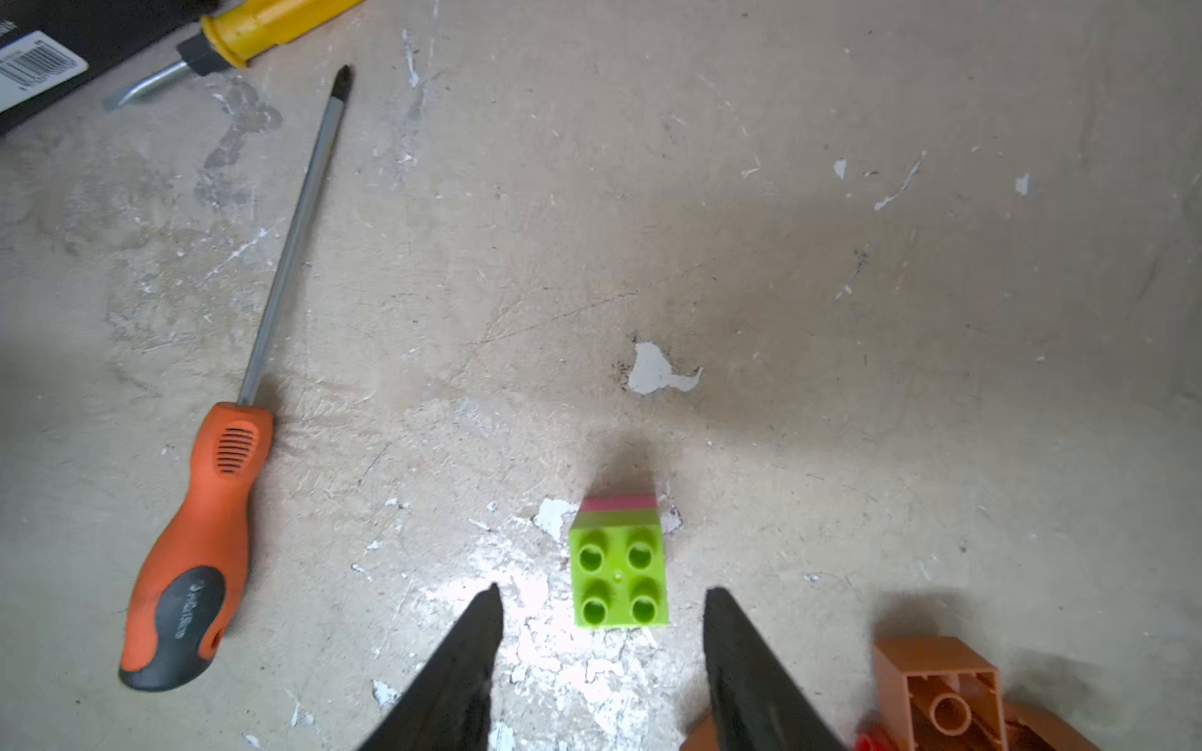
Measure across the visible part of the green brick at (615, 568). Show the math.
Real span ≈ 3.1 cm
Endpoints: (572, 572), (664, 565)
Span in pixels = √((664 − 572)² + (572 − 565)²) = 92 px
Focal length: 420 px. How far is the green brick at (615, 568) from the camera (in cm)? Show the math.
Depth = focal length × real span ÷ span in pixels = 420 × 3.1 ÷ 92 = 14.2 cm
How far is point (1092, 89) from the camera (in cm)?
17.0
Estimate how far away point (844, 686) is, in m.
0.171
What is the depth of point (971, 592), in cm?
16.8
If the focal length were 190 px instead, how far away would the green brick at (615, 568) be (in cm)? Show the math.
Depth = focal length × real span ÷ span in pixels = 190 × 3.1 ÷ 92 = 6.4 cm
